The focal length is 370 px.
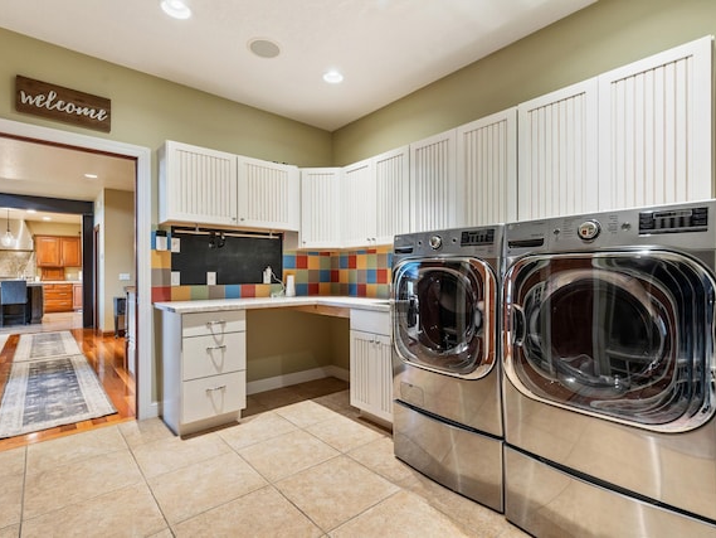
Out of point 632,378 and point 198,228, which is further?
point 198,228

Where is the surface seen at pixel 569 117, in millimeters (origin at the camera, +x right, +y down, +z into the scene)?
(1071, -765, 1866)

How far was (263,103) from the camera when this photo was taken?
3.36m

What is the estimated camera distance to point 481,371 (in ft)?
5.81

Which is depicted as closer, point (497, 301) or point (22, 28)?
point (497, 301)

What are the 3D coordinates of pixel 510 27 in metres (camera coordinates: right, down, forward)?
(0.95, -1.50, 2.29)

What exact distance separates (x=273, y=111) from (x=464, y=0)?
2021 millimetres

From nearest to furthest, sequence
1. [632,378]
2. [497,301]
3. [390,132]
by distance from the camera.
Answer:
[632,378] → [497,301] → [390,132]

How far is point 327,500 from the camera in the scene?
183cm

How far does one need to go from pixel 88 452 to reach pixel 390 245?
246cm

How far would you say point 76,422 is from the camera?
2766 millimetres

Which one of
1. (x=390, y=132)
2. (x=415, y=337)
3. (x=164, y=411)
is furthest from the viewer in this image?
(x=390, y=132)

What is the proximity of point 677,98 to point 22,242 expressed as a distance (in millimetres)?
12523

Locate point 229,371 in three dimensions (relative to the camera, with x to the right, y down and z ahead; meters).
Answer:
(-0.92, 0.73, 2.65)

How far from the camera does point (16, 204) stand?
6.75m

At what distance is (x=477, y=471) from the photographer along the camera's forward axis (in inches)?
70.8

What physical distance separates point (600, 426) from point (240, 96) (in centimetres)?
339

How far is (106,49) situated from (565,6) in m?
2.94

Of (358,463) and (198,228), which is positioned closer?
(358,463)

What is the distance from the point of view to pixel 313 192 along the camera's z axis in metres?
3.44

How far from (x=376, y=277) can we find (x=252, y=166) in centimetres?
149

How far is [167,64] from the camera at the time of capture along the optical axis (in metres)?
2.72

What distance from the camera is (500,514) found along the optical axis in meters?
1.71
